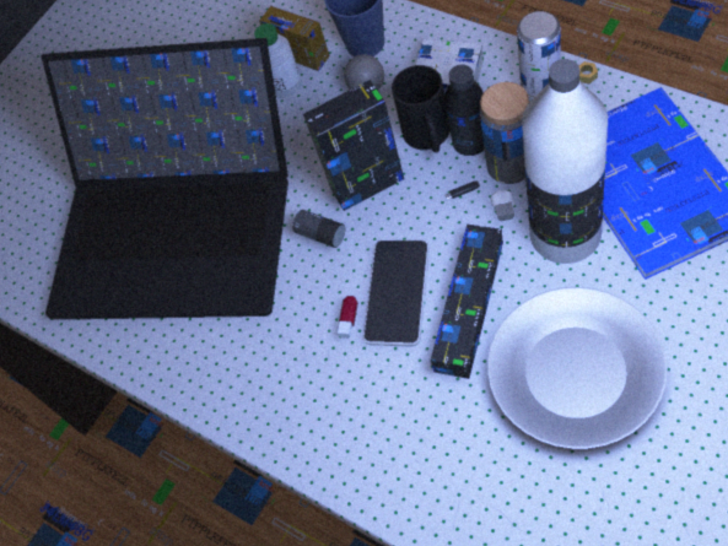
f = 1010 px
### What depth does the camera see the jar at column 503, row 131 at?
4.0 ft

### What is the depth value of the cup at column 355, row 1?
4.7 ft

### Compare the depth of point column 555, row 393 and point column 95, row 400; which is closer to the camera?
point column 555, row 393

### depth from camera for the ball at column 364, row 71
4.5 ft

